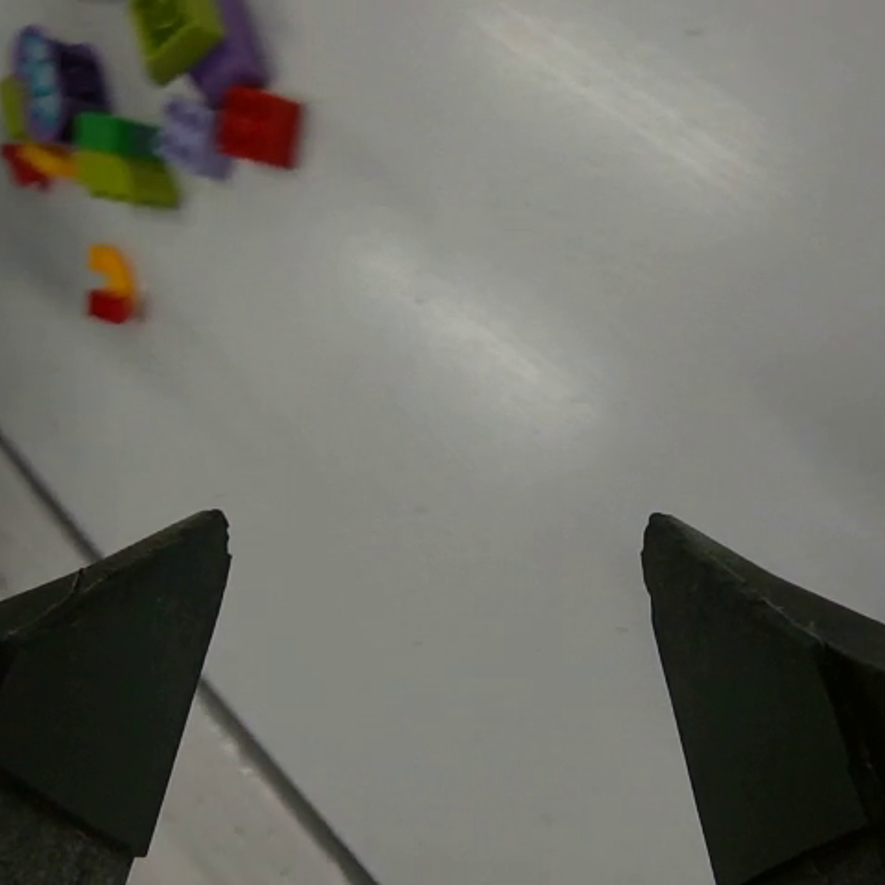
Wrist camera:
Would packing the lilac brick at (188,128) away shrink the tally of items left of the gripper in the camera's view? Yes.
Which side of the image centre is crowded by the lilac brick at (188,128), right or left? Left.
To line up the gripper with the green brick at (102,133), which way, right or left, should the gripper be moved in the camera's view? Left.
